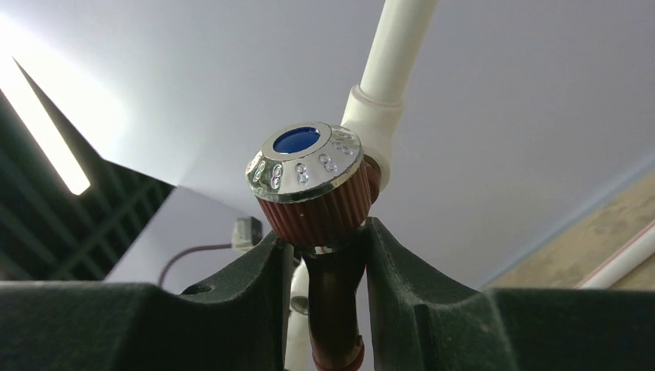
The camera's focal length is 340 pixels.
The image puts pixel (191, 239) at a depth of 94 centimetres.
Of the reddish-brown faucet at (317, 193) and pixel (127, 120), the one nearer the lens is the reddish-brown faucet at (317, 193).
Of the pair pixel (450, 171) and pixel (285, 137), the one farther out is pixel (450, 171).
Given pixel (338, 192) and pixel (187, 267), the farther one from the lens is pixel (187, 267).
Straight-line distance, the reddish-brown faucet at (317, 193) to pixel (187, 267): 91 centimetres.
